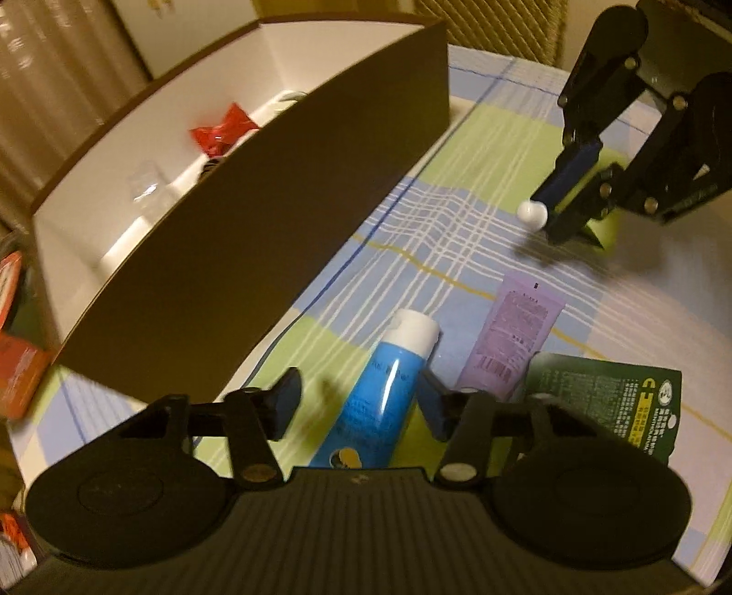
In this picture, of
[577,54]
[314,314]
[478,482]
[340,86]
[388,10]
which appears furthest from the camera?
[388,10]

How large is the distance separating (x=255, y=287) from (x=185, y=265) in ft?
0.174

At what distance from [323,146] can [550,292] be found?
0.544ft

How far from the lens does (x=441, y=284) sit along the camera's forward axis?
0.215m

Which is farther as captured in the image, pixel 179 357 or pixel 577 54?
pixel 577 54

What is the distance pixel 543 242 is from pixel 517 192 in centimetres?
5.1

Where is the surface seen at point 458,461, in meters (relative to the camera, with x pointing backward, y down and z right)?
(-0.063, 0.036, 0.021)

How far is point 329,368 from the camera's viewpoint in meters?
0.202

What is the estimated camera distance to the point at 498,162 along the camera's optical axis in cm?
26.0

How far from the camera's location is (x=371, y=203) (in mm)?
249

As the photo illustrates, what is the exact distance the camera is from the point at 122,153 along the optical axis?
10.47 inches

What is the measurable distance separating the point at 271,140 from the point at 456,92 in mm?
282

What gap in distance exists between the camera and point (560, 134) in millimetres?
267

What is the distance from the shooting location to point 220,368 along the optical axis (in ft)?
0.646

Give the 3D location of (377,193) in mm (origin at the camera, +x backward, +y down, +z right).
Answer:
(-249, -74, 13)

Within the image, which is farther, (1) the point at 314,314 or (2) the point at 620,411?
(1) the point at 314,314

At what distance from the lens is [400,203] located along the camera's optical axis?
25.6cm

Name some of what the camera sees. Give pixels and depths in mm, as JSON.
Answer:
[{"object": "quilted chair", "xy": [503, 27], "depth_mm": 587}]
